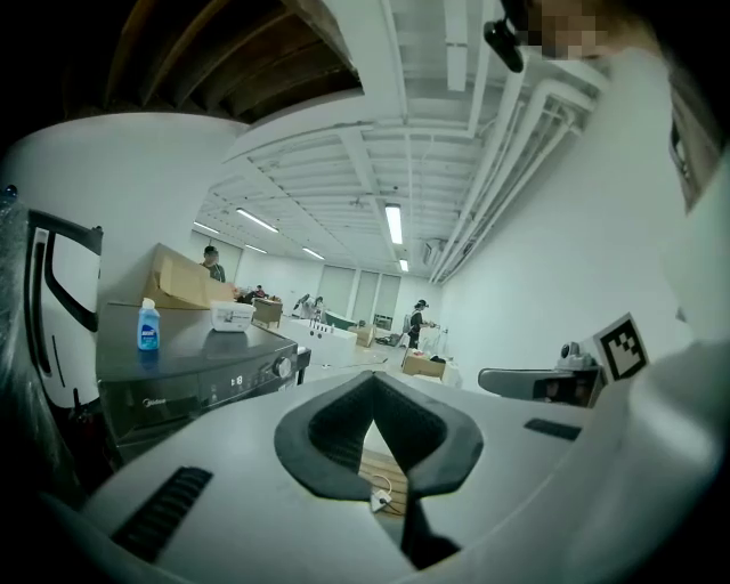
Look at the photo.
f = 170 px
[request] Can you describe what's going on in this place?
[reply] This is a wide, fisheye view of a large white indoor space with exposed pipes and strip lights on the ceiling. A dark appliance with a few items on top stands on the left, and several people are around the room among boxes and furniture. A pale surface with a black-rimmed opening fills the foreground.
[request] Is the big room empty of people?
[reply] No, there are people in the room.
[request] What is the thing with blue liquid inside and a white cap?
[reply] A plastic bottle
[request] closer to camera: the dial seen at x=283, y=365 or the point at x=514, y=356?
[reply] The dial seen at x=283, y=365
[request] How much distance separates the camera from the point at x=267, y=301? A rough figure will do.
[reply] About 4.6 meters
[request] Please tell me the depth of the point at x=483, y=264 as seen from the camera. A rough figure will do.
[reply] About 2.3 meters
